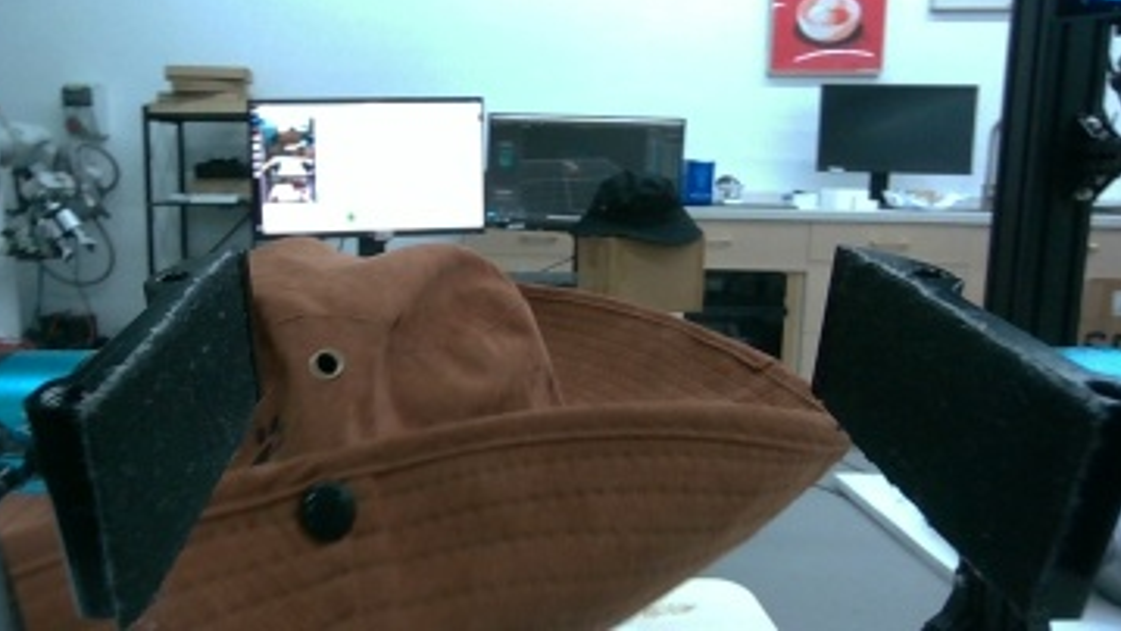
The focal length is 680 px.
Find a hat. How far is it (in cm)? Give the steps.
Position in the image: (638, 210)
Edges: (636, 237), (641, 175)
Apparent size = √((641 − 636)² + (237 − 175)²) = 62 px
Actual size ≈ 14.7 cm
Distance = focal length × actual size ÷ apparent size = 680 × 14.7 ÷ 62 = 161.2 cm
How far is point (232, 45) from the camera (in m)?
3.071
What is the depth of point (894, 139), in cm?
289.8
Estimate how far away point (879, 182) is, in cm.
294.9
